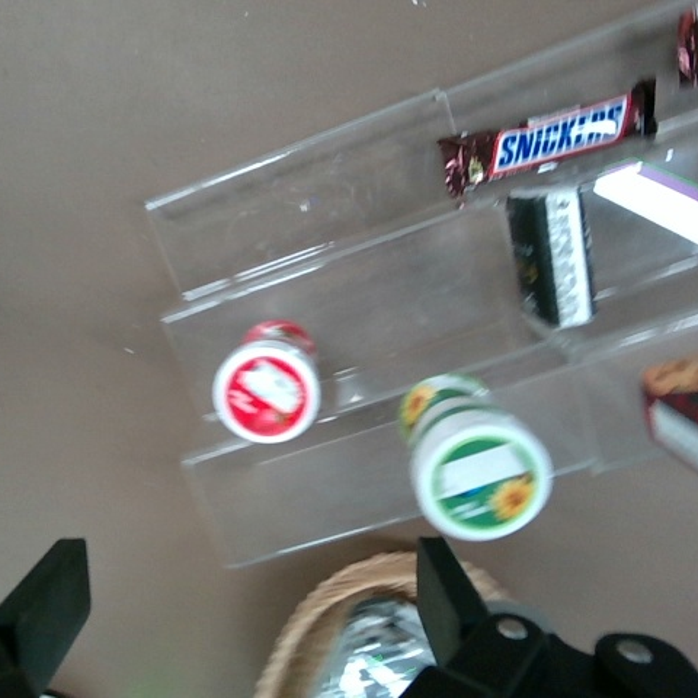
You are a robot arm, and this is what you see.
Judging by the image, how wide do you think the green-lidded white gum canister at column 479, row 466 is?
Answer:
2 inches, roughly.
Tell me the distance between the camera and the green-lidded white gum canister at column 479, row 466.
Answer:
The depth is 9 inches.
